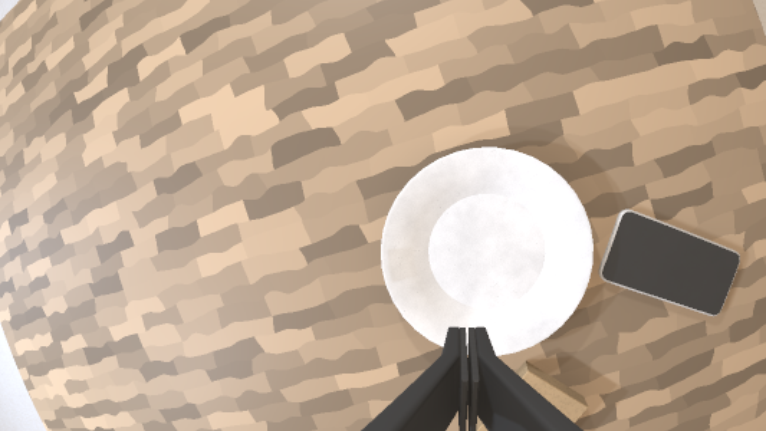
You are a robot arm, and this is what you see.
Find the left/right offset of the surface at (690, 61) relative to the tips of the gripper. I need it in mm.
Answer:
233 millimetres to the right
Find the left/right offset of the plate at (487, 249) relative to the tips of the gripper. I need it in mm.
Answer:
28 millimetres to the right
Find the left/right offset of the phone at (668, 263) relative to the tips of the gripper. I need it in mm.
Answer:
207 millimetres to the right
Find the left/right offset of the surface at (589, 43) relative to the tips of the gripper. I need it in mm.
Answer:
125 millimetres to the right
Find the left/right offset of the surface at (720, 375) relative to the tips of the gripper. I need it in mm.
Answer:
299 millimetres to the right
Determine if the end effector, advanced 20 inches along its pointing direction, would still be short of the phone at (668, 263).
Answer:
no
